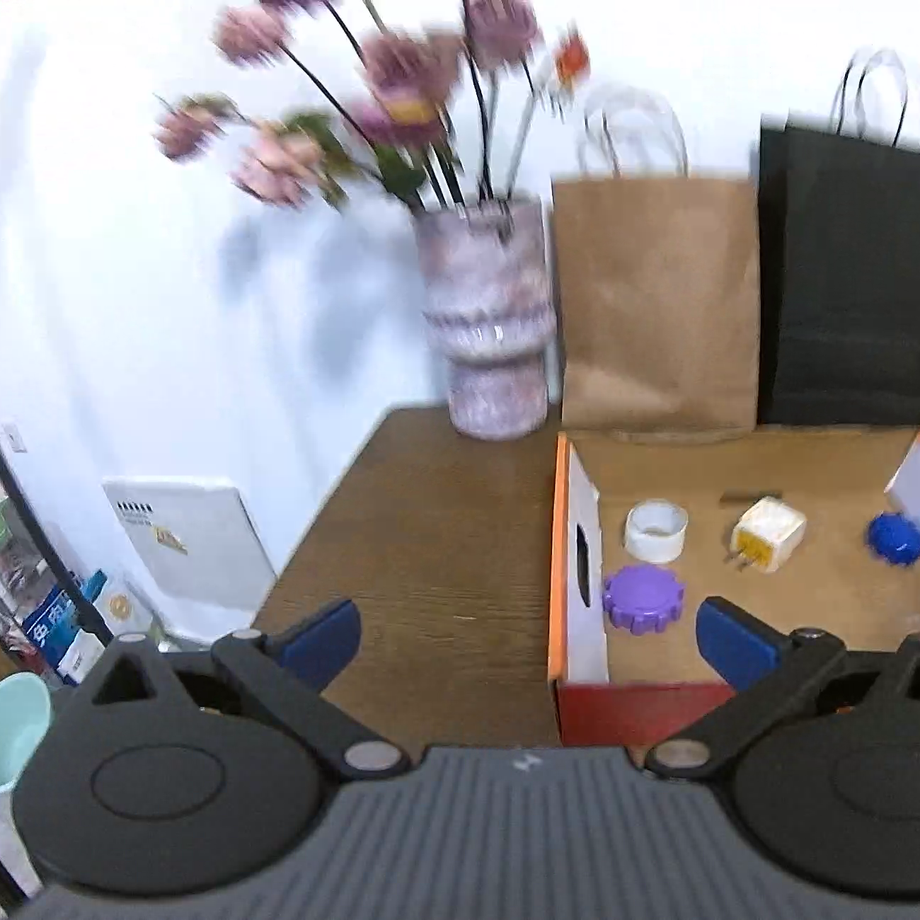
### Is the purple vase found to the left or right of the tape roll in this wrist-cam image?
left

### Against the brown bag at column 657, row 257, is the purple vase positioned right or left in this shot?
left

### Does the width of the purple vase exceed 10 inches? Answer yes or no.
no

